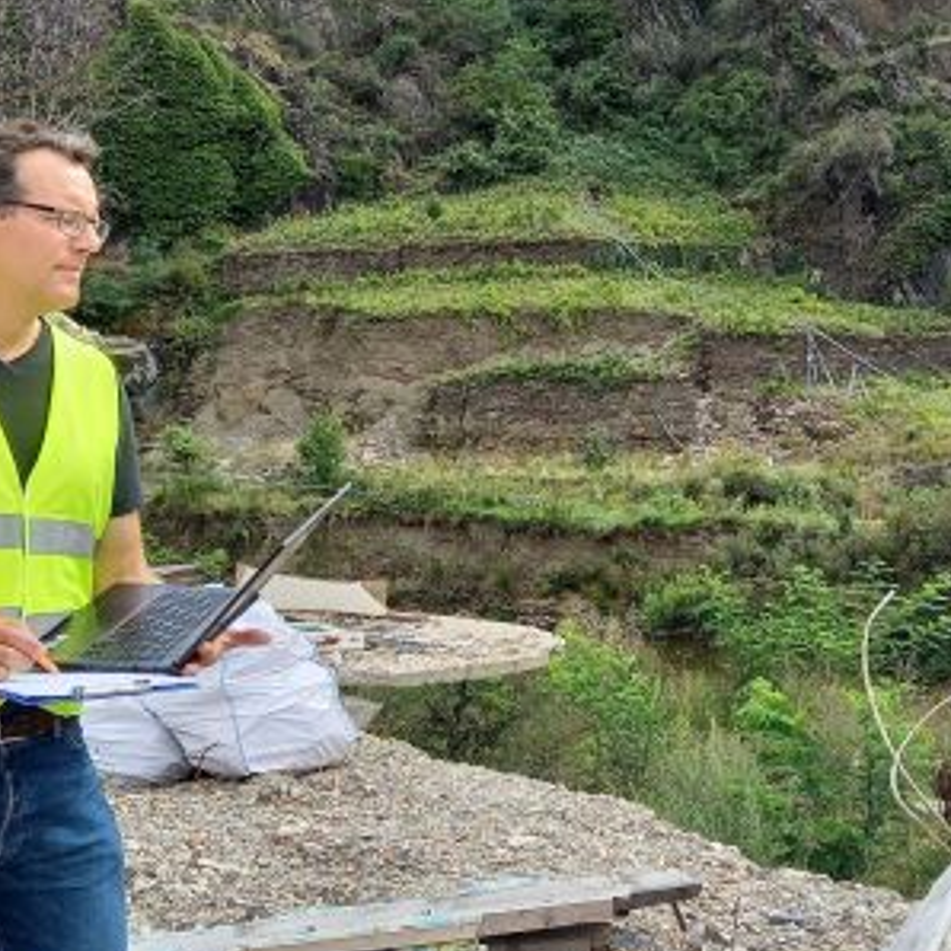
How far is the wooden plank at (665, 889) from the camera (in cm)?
468.4
